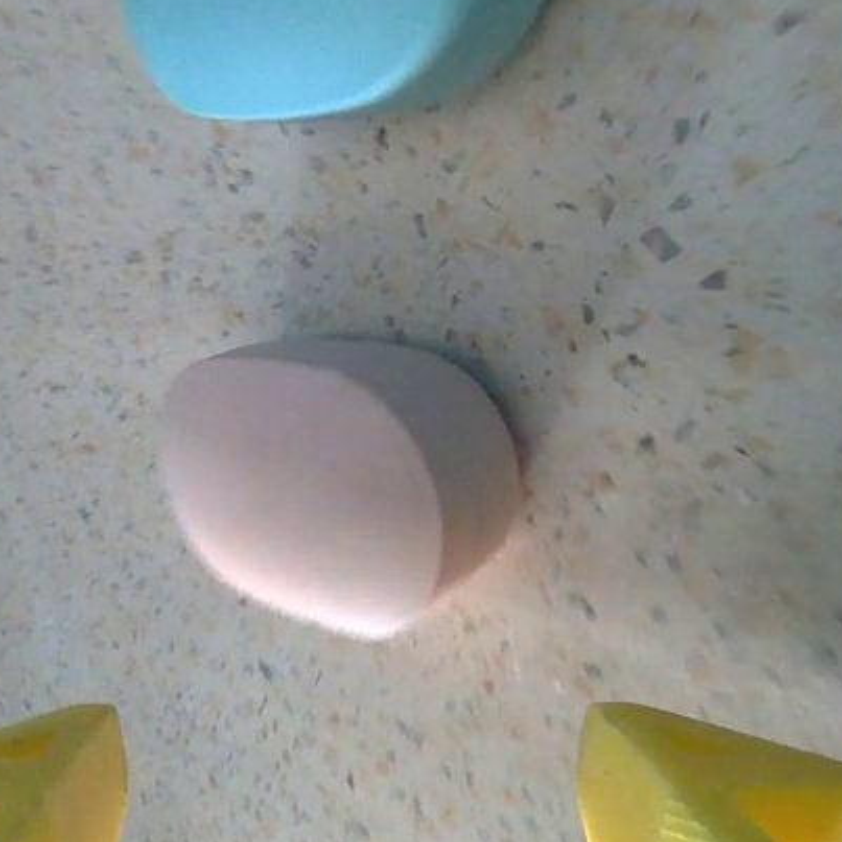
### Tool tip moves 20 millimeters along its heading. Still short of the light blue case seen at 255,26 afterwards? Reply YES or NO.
YES.

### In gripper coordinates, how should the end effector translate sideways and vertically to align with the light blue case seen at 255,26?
Shift 0.5 inches to the left and 2.9 inches up.

